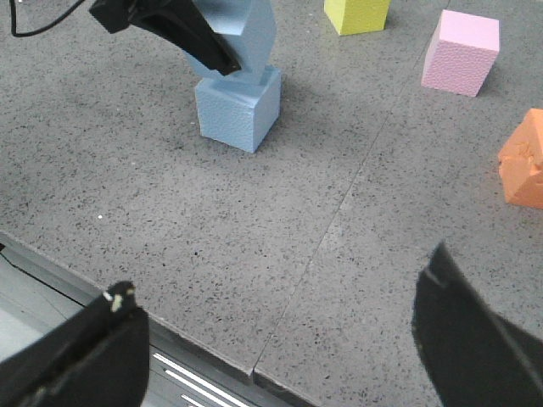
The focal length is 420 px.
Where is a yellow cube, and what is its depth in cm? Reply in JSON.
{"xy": [351, 16], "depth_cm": 51.4}
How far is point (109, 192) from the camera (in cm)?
37.5
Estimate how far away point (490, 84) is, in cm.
48.0
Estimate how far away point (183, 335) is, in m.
0.301
